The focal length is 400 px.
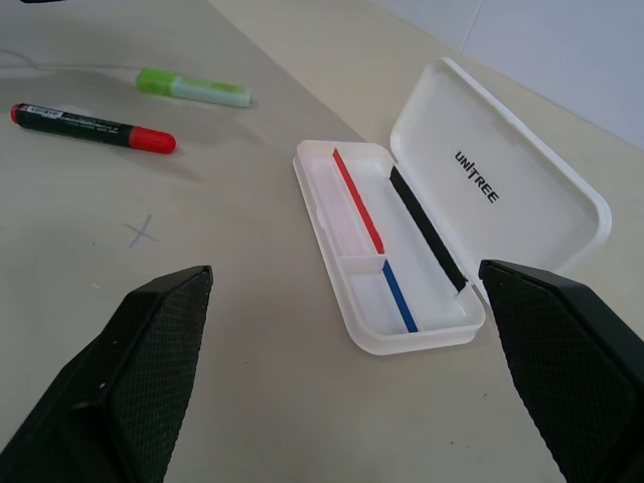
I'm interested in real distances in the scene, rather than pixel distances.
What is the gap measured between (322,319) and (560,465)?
16.2 cm

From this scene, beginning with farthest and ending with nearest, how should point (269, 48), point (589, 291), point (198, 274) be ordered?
1. point (269, 48)
2. point (198, 274)
3. point (589, 291)

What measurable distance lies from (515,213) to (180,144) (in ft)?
0.798

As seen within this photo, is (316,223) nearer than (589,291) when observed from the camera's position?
No

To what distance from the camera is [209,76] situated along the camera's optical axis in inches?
15.71

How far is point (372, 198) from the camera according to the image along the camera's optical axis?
0.296 m

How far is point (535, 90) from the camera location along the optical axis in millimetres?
639

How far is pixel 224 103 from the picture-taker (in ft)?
1.187

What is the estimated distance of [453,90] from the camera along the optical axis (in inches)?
10.93

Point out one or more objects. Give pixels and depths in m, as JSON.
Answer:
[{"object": "case", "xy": [383, 252], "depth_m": 0.258}]

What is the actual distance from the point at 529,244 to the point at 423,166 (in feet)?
0.390

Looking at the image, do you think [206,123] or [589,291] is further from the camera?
[206,123]

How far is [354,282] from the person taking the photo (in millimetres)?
244

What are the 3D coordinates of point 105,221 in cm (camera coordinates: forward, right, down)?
(24.1, -12.9, -1.2)

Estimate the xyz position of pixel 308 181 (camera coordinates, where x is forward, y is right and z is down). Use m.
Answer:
(0.285, -0.006, -0.043)

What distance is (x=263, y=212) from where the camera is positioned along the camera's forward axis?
0.908ft

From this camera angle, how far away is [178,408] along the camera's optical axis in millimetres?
78

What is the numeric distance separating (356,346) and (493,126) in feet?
0.512
